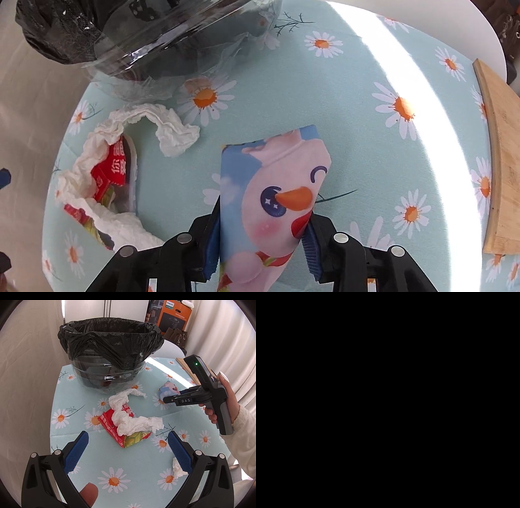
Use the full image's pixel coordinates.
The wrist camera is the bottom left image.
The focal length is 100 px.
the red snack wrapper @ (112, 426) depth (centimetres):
20.8
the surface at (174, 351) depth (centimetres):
51.2
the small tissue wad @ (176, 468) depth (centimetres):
16.8
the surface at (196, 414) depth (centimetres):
29.3
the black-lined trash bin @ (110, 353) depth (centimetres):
15.3
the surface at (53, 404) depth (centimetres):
24.4
